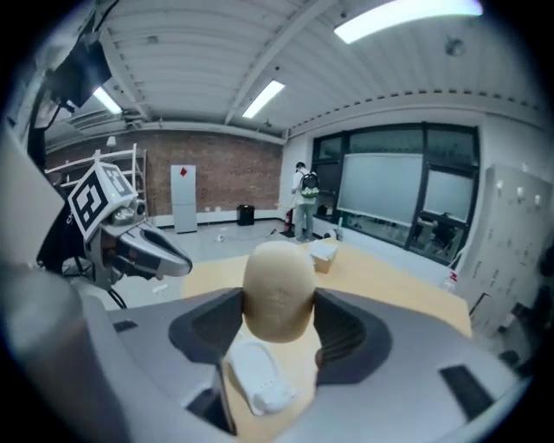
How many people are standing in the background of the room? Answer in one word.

One

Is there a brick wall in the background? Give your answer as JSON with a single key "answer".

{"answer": "yes"}

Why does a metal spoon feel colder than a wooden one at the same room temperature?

Metal conducts heat away from your hand faster than wood does.

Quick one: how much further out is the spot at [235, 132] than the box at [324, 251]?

217cm

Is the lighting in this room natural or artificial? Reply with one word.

Artificial

